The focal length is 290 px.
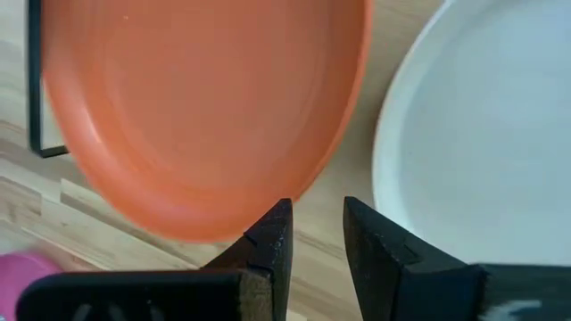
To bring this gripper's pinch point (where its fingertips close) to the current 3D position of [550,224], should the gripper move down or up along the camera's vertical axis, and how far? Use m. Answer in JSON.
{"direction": "down", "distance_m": 0.043}

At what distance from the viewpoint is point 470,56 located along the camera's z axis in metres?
0.267

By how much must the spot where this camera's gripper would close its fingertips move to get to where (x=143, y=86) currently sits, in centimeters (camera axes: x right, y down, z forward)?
(-10.7, -6.8, 8.0)

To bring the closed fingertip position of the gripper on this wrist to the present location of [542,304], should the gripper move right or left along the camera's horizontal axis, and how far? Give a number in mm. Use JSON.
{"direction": "right", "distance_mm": 21}

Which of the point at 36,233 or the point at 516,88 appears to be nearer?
the point at 516,88

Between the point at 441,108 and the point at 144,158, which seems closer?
the point at 144,158

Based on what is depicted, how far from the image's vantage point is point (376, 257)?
73 mm

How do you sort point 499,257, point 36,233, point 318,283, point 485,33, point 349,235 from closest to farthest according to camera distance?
point 349,235 < point 485,33 < point 499,257 < point 318,283 < point 36,233

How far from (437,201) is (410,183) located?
3.4cm

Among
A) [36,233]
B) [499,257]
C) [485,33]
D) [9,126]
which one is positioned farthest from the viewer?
[36,233]

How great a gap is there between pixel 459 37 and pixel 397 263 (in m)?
0.275

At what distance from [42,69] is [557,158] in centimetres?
41.4

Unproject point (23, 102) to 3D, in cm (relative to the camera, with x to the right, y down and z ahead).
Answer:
(-40.0, -8.7, 42.9)

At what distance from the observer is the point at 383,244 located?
0.070 metres

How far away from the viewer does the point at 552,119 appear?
0.864 feet

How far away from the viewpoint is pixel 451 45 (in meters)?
0.265

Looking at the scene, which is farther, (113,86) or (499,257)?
(499,257)

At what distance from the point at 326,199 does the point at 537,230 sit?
212 millimetres

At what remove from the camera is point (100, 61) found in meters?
0.186

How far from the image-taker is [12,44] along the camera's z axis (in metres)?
0.408

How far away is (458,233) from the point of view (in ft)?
1.011

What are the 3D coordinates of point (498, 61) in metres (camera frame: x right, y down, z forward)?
(0.190, -0.092, 0.262)

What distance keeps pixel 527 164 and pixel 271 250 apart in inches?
12.41

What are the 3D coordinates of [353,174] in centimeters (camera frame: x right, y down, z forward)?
(7.0, 1.5, 32.4)

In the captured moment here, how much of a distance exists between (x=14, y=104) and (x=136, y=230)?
0.267 m

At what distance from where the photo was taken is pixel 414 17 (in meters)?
0.272

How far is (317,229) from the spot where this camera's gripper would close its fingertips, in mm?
252
